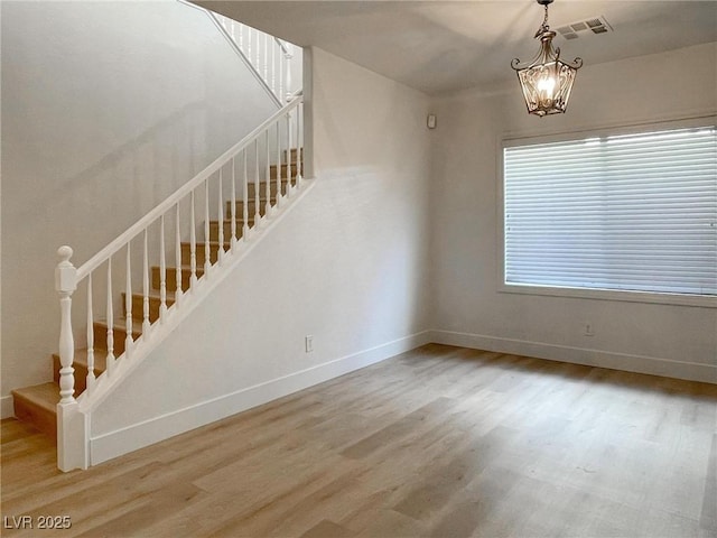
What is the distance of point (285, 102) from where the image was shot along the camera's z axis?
541 centimetres

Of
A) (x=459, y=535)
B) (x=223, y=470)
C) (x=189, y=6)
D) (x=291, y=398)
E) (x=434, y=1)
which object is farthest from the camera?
(x=189, y=6)

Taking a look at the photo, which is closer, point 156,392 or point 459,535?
point 459,535

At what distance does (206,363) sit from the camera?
11.1 feet

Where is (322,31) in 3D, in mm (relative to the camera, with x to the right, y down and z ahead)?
(-279, -1816, 3764)

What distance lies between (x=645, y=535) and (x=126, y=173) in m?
4.21

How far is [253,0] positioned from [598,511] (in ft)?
11.5

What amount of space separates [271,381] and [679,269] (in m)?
3.64

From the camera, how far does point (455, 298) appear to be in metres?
5.60

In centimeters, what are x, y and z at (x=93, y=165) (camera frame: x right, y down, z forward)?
(-210, -82, 389)

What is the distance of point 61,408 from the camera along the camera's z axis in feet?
8.78

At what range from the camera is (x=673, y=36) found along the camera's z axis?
3.92 metres

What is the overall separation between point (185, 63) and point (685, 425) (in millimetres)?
4922

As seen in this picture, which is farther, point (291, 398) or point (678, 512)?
point (291, 398)

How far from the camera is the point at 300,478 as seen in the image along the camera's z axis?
8.45ft

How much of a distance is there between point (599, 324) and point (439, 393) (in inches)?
74.2

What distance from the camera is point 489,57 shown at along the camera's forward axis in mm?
4352

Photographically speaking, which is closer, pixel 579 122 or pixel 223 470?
pixel 223 470

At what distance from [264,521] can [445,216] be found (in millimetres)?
4131

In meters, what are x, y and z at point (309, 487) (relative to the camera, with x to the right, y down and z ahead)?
(-0.25, 1.10, 2.48)

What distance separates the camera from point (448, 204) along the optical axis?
5.63 metres

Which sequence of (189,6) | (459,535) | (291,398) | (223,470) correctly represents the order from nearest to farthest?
1. (459,535)
2. (223,470)
3. (291,398)
4. (189,6)

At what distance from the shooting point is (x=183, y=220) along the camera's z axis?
454 centimetres
